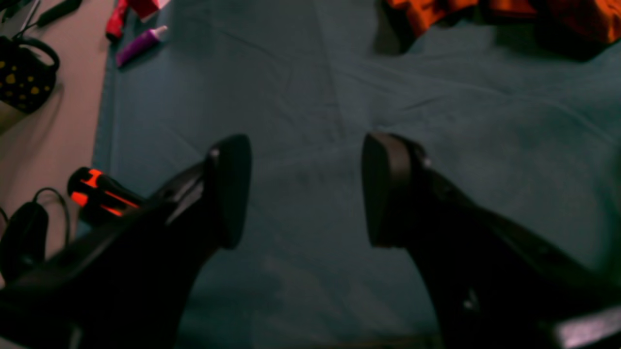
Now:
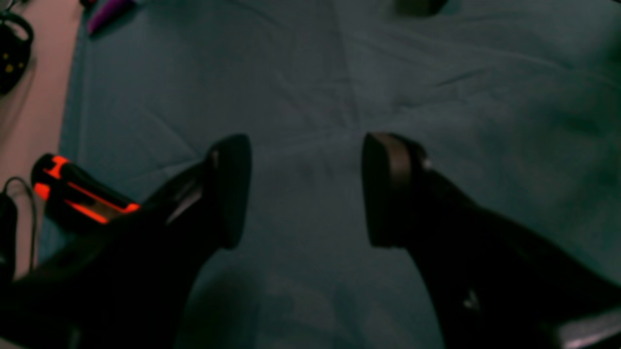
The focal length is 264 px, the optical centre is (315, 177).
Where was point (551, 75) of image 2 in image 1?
[495, 100]
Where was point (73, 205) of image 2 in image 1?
[109, 210]
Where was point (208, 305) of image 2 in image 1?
[221, 290]
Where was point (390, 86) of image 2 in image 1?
[370, 110]
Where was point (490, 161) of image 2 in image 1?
[447, 168]
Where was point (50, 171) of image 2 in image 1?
[87, 182]
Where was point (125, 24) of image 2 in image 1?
[150, 58]
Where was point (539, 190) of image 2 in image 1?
[484, 191]
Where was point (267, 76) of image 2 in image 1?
[270, 102]
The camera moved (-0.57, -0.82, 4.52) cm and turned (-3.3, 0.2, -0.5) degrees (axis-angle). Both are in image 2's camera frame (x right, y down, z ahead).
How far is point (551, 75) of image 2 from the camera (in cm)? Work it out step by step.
In image 1: (495, 100)
Lens distortion: small
Without the rotation = (495, 100) rotated by (3.3, -0.2, 0.5) degrees = (498, 85)
Parallax in x = 498 - 551 = -53 px
Pixels from centre = 498 - 315 = 183 px
Depth = (focal length * move right - pixels from centre * move ahead) / parallax = (264 * (-0.57) - 183 * 4.52) / (-53) = (-150.48 - 827.16) / (-53) = -977.64 / (-53) = 18.4 cm
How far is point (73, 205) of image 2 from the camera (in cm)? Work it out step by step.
In image 1: (109, 210)
Lens distortion: small
Without the rotation = (109, 210) rotated by (3.3, -0.2, 0.5) degrees = (108, 193)
Parallax in x = 108 - 73 = 35 px
Pixels from centre = 108 - 315 = -207 px
Depth = (focal length * move right - pixels from centre * move ahead) / parallax = (264 * (-0.57) - (-207) * 4.52) / 35 = (-150.48 - (-935.64)) / 35 = 785.16 / 35 = 22.4 cm
